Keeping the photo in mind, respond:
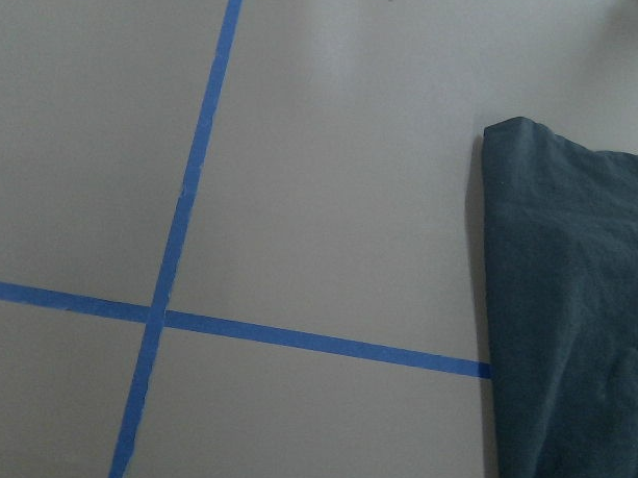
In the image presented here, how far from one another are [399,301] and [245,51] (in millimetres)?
209

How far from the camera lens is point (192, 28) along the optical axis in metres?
0.349

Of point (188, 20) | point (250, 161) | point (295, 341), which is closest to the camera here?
point (295, 341)

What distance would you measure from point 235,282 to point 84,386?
101 millimetres

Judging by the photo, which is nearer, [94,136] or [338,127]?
[94,136]

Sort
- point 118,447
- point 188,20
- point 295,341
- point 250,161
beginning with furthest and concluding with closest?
point 188,20 → point 250,161 → point 295,341 → point 118,447

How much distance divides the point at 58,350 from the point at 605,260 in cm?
36.5

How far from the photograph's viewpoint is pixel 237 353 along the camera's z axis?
0.289 meters

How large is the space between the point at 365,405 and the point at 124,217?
18.8cm

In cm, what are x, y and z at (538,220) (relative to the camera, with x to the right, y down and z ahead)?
(15.8, -1.3, 34.8)

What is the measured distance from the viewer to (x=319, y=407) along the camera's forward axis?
0.950 ft

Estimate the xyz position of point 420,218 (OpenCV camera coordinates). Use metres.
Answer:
(0.072, -0.015, 0.343)

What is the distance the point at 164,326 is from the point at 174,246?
0.049m

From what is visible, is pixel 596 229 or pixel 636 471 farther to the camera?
pixel 596 229

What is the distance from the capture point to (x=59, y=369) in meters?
0.266

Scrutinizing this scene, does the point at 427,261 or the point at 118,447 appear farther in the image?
the point at 427,261

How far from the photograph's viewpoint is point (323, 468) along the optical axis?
0.918ft

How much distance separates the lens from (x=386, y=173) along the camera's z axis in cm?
34.8

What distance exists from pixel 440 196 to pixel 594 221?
12.1 centimetres

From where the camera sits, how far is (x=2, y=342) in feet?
0.866

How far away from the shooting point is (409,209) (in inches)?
13.51

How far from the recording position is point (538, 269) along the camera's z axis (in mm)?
334

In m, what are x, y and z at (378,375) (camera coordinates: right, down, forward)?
(0.037, 0.086, 0.303)
